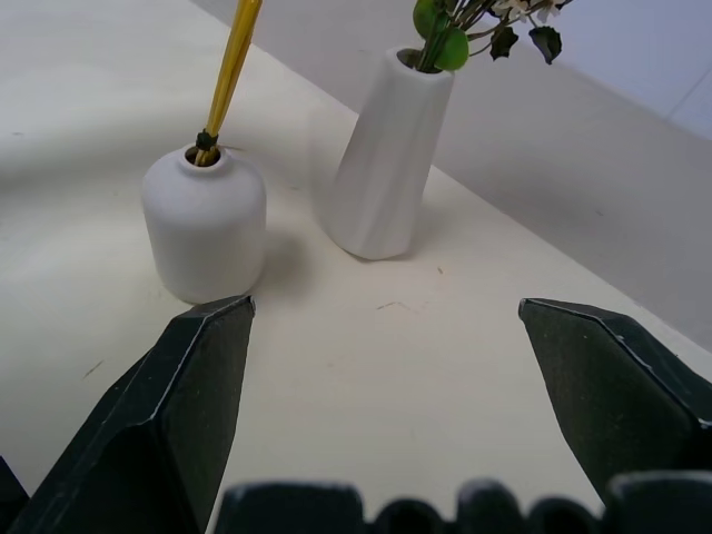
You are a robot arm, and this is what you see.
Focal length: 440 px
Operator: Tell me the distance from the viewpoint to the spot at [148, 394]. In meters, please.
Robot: 0.061 metres
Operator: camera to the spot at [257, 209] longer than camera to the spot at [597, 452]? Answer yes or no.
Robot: Yes
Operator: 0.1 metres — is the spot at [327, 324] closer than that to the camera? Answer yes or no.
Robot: No
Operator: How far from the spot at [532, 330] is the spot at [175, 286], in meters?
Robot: 0.236 metres
